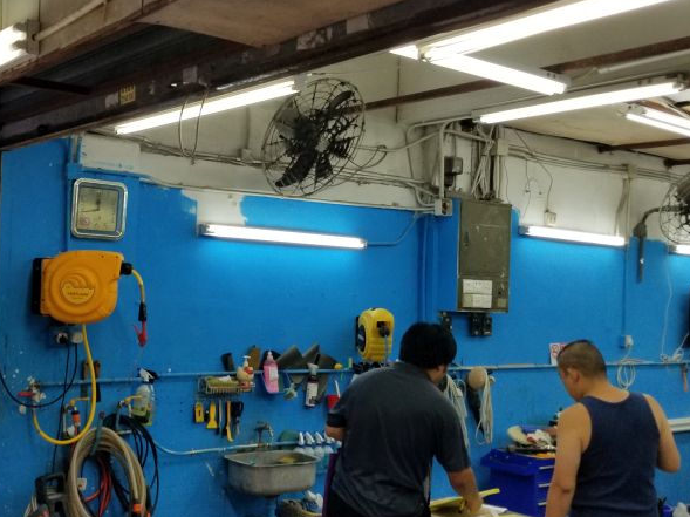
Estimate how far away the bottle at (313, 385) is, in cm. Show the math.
Endpoints: (313, 363), (311, 408)
Physical size ≈ 26.1 cm
Size in the image = √((313 - 311)² + (408 - 363)²) = 45 px
Focal length ≈ 880 px
Depth = focal length × physical size / size in the image = 880 × 26.1 / 45 = 510.4 cm
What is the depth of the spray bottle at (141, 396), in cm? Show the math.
Endpoints: (147, 368), (139, 421)
Physical size ≈ 27.1 cm
Size in the image = √((147 - 139)² + (421 - 368)²) = 54 px
Depth = focal length × physical size / size in the image = 880 × 27.1 / 54 = 441.6 cm
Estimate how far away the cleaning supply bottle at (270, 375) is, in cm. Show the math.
Endpoints: (270, 350), (271, 395)
Physical size ≈ 24.9 cm
Size in the image = √((271 - 270)² + (395 - 350)²) = 45 px
Depth = focal length × physical size / size in the image = 880 × 24.9 / 45 = 486.9 cm
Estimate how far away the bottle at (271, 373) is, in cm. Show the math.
Endpoints: (270, 350), (271, 395)
Physical size ≈ 25.0 cm
Size in the image = √((271 - 270)² + (395 - 350)²) = 45 px
Depth = focal length × physical size / size in the image = 880 × 25.0 / 45 = 488.9 cm
